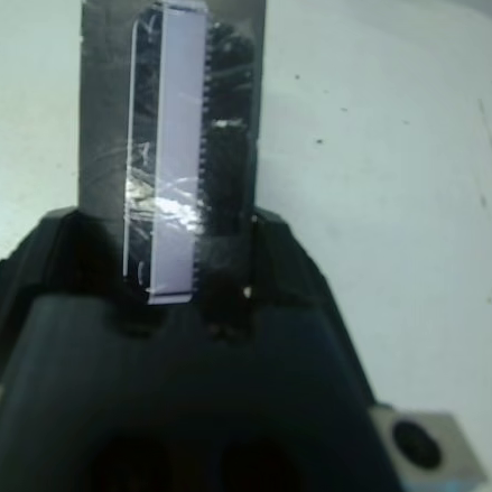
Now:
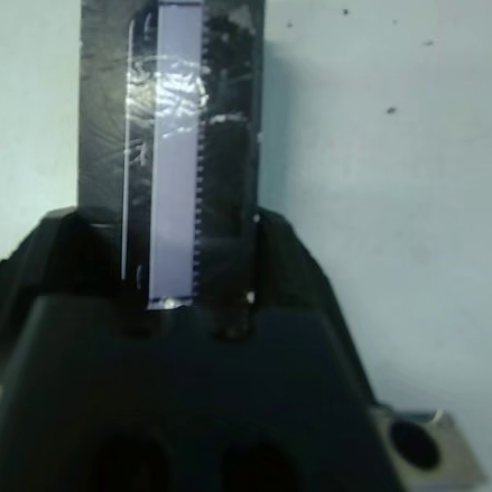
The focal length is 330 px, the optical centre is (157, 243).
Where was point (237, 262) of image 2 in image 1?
moved
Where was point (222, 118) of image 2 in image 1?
moved
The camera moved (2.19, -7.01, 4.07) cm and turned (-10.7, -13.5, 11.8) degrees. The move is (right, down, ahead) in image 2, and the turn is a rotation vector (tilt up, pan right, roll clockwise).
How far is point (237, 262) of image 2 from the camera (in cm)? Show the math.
In image 1: it moved, so can't triangulate
Depth ≈ 9.2 cm
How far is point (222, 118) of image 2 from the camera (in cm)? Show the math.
In image 1: it moved, so can't triangulate
Depth ≈ 9.1 cm
